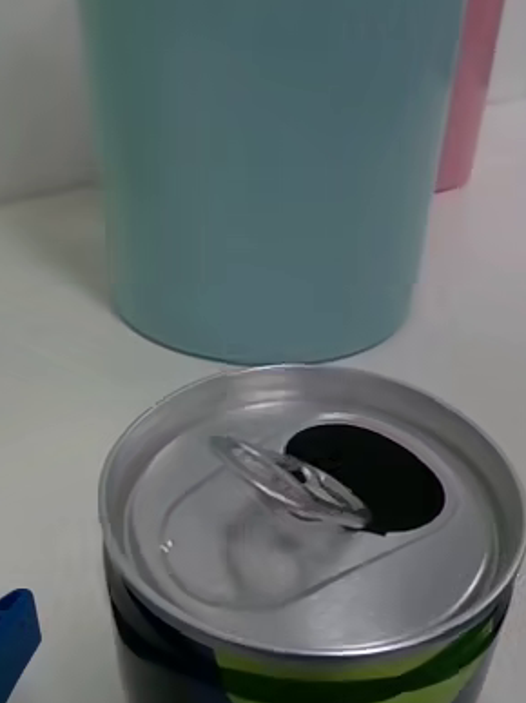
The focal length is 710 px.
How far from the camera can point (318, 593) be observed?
7.5 cm

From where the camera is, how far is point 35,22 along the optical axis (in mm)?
436

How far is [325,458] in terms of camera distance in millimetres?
99

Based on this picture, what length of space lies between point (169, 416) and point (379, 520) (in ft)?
0.108

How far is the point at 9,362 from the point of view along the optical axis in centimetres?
30.9

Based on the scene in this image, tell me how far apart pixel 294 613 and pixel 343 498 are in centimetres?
2.0

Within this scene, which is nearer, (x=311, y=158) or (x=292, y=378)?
(x=292, y=378)

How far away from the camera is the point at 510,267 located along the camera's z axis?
0.405 metres

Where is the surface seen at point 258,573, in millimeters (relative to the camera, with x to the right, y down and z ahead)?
(0, 25, 78)

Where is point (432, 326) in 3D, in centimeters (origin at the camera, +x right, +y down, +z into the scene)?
(8.2, -1.2, 34.3)

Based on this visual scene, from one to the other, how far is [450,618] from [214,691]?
26 mm

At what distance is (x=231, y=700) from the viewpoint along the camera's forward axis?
0.236ft

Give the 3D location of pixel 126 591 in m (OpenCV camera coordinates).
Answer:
(-0.015, 0.027, 0.079)

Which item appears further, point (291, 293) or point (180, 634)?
point (291, 293)

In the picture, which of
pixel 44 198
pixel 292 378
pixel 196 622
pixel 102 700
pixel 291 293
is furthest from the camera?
pixel 44 198

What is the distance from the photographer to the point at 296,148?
0.260m

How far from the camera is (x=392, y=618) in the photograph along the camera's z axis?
0.072 metres

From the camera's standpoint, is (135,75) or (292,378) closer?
(292,378)

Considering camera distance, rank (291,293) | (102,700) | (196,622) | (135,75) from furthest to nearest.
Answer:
(291,293) > (135,75) > (102,700) > (196,622)

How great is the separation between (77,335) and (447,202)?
0.287 metres

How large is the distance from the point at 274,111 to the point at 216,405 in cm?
17.5

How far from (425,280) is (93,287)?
0.574 feet

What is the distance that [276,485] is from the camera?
9.0cm
